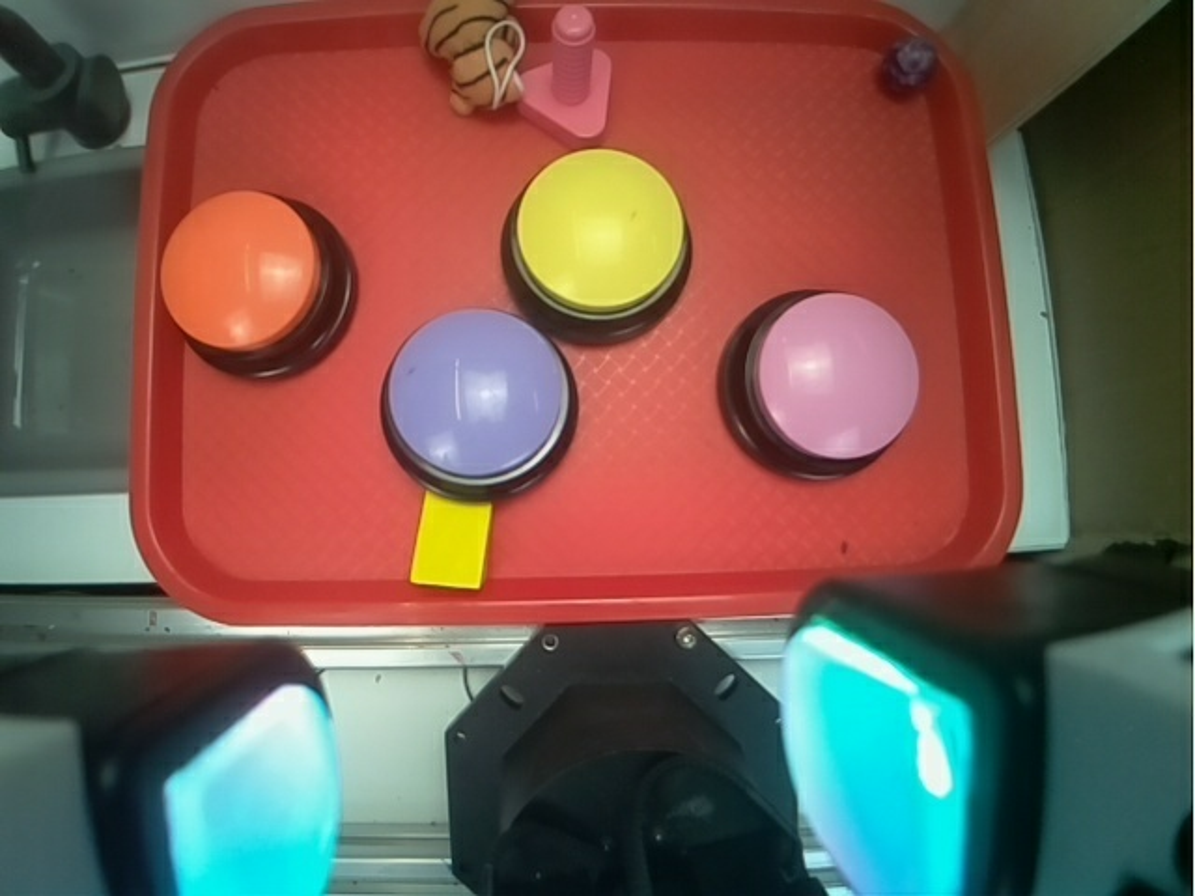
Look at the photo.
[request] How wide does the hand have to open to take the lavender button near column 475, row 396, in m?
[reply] 0.080 metres
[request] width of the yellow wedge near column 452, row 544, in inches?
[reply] 1.2 inches
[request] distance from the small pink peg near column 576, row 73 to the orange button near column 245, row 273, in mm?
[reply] 169 millimetres
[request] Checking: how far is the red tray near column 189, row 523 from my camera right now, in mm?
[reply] 280 millimetres
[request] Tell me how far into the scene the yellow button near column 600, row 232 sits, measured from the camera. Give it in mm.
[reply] 258 millimetres
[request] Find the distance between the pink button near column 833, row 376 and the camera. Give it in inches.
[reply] 10.1 inches
